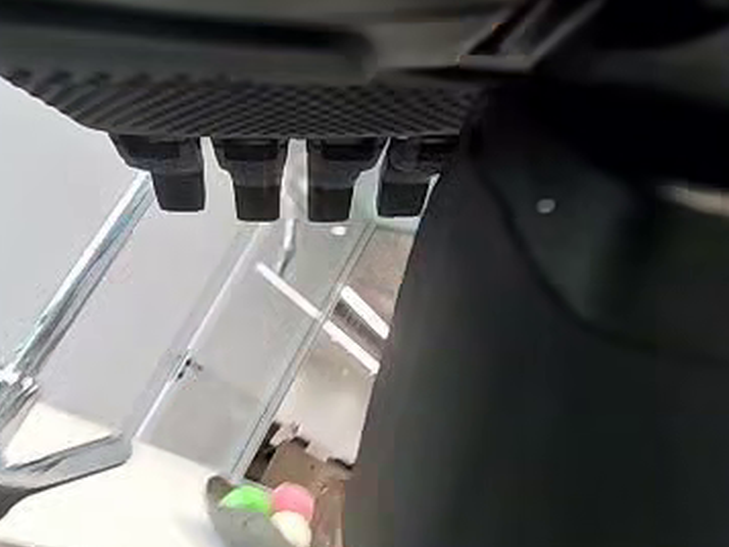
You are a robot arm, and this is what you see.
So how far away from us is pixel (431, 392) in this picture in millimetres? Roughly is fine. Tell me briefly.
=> I'd say 62 mm.
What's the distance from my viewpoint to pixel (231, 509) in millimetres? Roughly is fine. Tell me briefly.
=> The camera is 856 mm from pixel (231, 509).
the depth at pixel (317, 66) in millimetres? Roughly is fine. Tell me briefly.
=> Roughly 55 mm.
